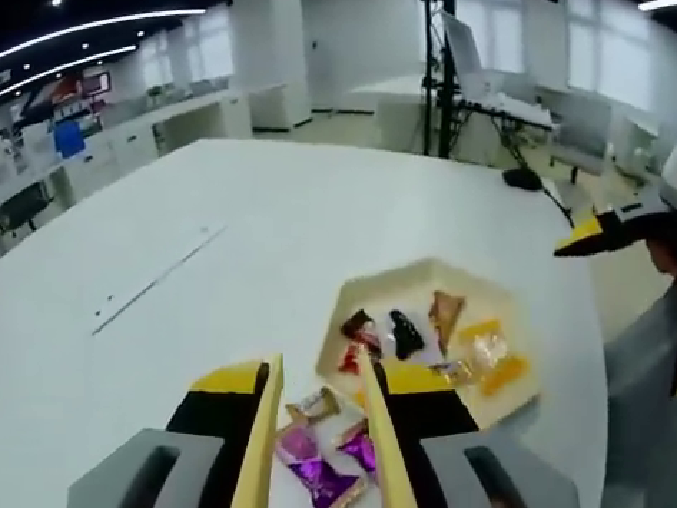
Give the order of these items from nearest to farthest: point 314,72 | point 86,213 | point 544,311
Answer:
point 544,311 < point 86,213 < point 314,72

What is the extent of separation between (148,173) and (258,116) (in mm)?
3640

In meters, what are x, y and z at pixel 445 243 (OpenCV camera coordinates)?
(0.156, -0.013, 0.419)

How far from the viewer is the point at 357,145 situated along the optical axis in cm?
317.5

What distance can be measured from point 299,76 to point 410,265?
4.341 m

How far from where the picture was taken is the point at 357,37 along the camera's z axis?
12.007 ft

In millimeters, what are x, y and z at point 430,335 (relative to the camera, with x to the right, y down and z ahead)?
(87, 78, 271)

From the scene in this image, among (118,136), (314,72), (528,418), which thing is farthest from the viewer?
(314,72)

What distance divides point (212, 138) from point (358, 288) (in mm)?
2988

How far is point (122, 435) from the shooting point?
192mm

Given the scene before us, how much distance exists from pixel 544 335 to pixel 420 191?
36.6 centimetres

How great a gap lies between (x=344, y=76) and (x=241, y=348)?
4744 mm

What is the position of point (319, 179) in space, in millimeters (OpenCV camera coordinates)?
(-38, -157, 626)

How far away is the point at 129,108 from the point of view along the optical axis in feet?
9.160

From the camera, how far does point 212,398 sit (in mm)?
79

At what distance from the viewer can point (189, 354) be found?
280 millimetres

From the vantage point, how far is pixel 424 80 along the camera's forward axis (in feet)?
4.751

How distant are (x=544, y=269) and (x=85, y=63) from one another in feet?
24.556

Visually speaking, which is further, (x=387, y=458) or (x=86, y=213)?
(x=86, y=213)

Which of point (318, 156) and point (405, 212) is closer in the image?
point (405, 212)

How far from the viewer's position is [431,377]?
91 mm

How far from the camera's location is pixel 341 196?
1.814 ft

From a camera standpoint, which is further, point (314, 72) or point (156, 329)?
point (314, 72)
